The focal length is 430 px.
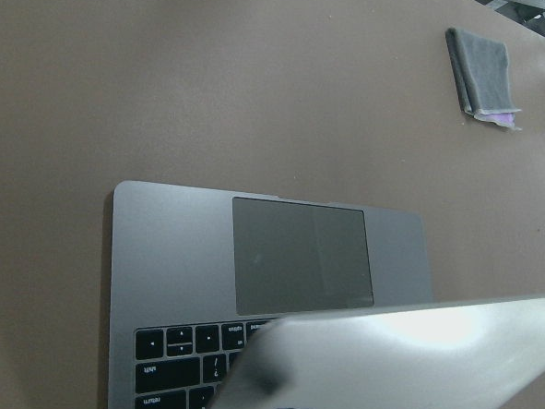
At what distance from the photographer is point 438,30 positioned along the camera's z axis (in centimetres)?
55.8

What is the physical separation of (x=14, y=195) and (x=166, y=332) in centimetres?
12.1

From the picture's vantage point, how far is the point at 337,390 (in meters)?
0.182

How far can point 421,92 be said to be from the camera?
0.506 meters

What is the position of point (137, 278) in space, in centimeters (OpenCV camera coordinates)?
(-8.4, 4.6, 26.5)

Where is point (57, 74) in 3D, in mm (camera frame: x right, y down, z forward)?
(-138, -83, 272)

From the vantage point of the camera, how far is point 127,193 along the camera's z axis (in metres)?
0.274

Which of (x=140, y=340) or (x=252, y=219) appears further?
(x=252, y=219)

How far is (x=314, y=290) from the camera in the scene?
341mm

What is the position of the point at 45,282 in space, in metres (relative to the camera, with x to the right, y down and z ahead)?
(-0.130, 0.045, 0.244)

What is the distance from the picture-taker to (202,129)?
32.4 centimetres

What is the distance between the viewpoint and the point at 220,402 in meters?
0.160

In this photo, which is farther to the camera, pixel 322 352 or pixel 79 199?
pixel 79 199

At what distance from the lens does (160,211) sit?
283mm

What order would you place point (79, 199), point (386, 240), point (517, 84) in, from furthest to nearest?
point (517, 84) → point (386, 240) → point (79, 199)

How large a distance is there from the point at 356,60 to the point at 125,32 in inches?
9.50

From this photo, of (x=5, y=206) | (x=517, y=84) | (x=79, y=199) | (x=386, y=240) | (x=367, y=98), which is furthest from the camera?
(x=517, y=84)

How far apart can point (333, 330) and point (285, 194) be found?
0.209m

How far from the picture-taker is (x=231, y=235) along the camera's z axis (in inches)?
12.15

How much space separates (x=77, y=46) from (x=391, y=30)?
35.5cm

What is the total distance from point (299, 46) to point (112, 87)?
0.189m

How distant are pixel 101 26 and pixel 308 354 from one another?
0.859 ft

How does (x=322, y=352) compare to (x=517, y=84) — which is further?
(x=517, y=84)
